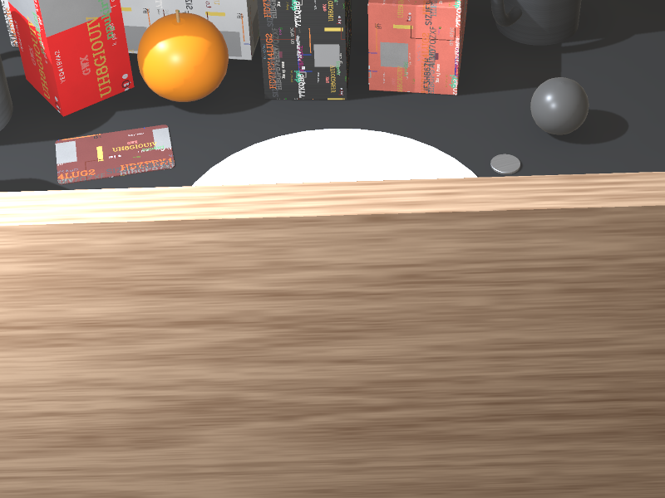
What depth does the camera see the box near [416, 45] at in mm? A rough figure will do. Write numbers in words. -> nine hundred sixty-nine millimetres
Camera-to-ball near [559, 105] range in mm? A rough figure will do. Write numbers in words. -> nine hundred twenty-four millimetres
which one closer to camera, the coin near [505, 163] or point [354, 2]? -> the coin near [505, 163]
